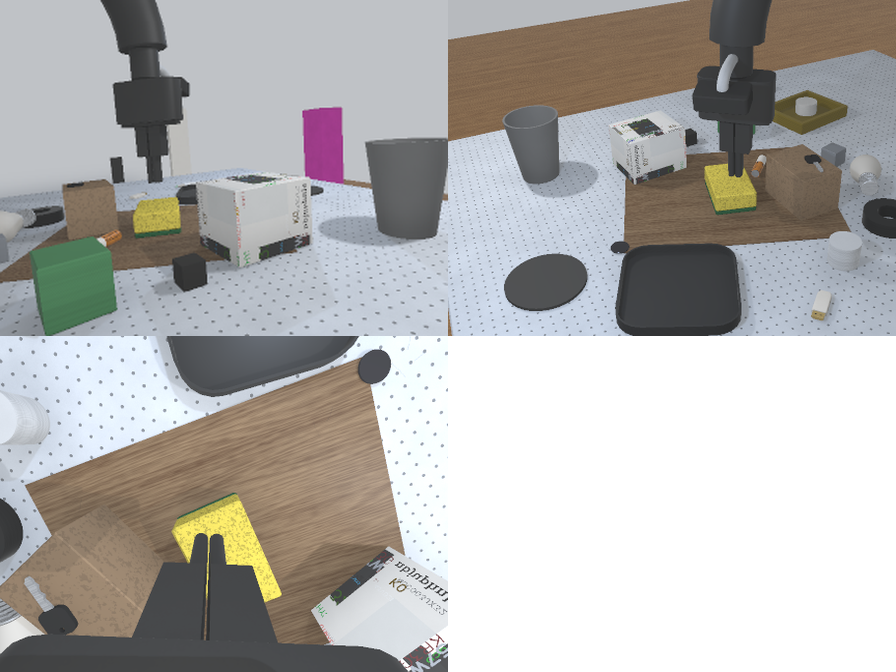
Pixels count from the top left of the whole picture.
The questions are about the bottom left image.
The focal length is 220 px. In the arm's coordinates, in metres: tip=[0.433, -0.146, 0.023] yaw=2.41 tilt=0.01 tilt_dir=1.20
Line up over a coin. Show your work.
Coin: at (374, 367)
Spot straight below the gripper: (209, 529)
Gap right in the picture ≈ 0.127 m
Gap up in the picture ≈ 0.131 m
Picture right, in the arm's axes = (cos(yaw), sin(yaw)) = (cos(2.41), sin(2.41)) = (-0.744, 0.668)
Picture up, in the arm's axes = (-sin(yaw), cos(yaw)) = (-0.668, -0.744)
Move = gap right × picture right + gap up × picture up = 0.127 × (-0.744, 0.668) + 0.131 × (-0.668, -0.744) = (-0.182, -0.013) m
New position = tip + move = (0.433, -0.146) + (-0.182, -0.013) = (0.251, -0.159) m
Distance to move = √((-0.182)² + (-0.013)²) = 0.182 m
Lined up before the move (within 0.02 m)? 0.182 ≥ 0.02, so no
